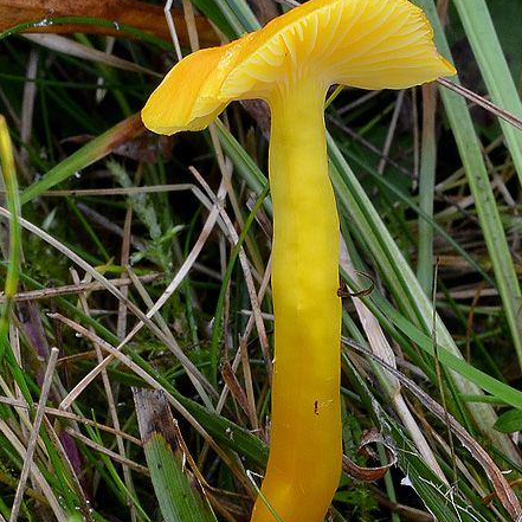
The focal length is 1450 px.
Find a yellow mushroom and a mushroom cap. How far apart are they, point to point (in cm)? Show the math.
Yellow mushroom: at (298, 230), depth ~ 14.9 cm
Mushroom cap: at (303, 56), depth ~ 14.4 cm
Gap across the image ~ 1.7 cm
Depth gap = 14.9 - 14.4 = 0.5 cm
Distance = sqrt(gap across the image**2 + depth gap**2) = sqrt(1.7**2 + 0.5**2) = 1.8 cm
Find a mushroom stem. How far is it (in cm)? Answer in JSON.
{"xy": [300, 347], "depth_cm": 15.2}
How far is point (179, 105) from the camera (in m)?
0.140
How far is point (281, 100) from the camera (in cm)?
14.8
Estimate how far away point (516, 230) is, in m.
0.205
